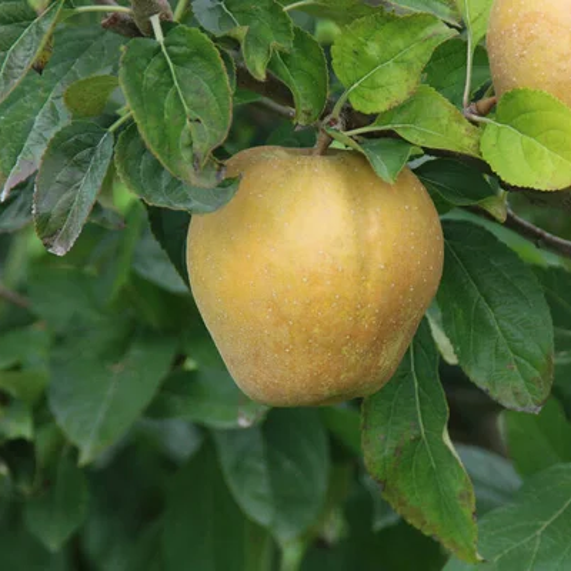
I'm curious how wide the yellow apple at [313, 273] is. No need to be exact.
7 centimeters.
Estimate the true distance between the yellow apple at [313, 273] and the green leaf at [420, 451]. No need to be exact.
11 centimeters.
